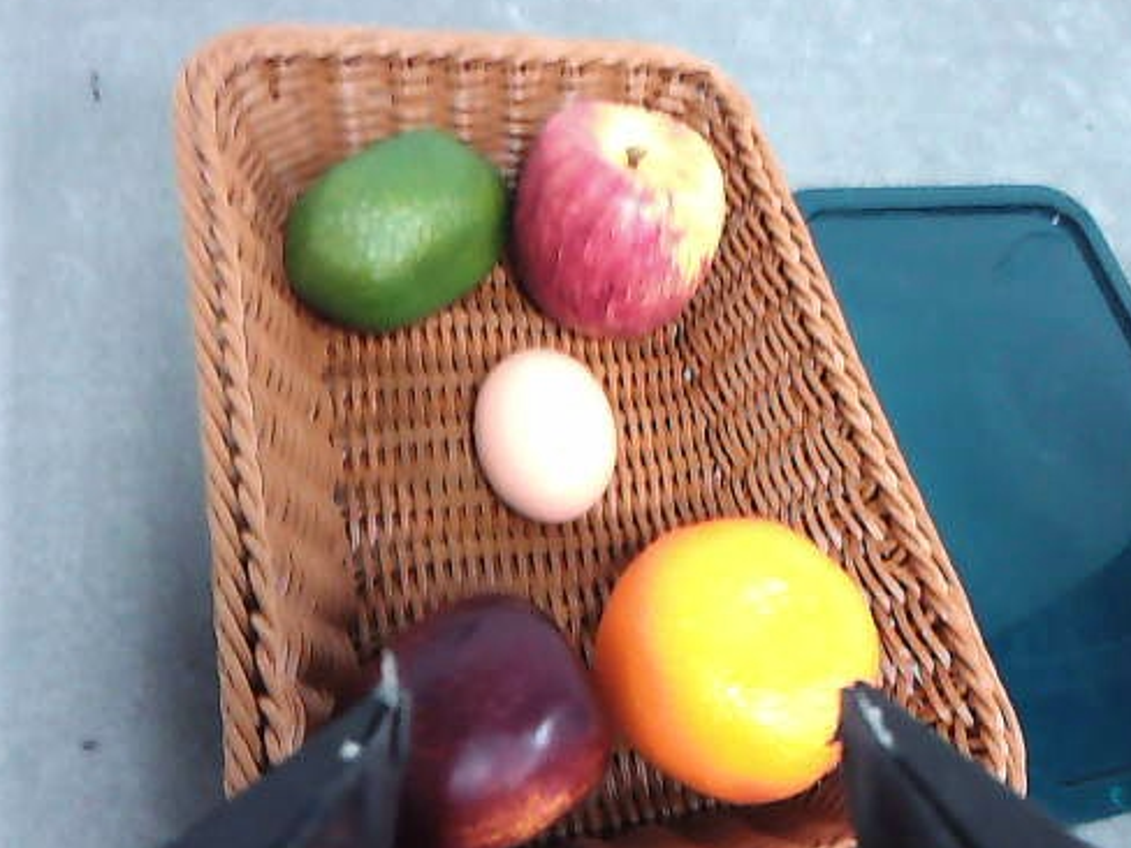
Is the x-value of the red-yellow apple larger than that of the green fruit seen at <397, 228> in the image?
yes

Placing cropped thumbnails of the green fruit seen at <397, 228> and the red-yellow apple side by side in their original left-to-right order, which would be at the left end, the red-yellow apple or the green fruit seen at <397, 228>?
the green fruit

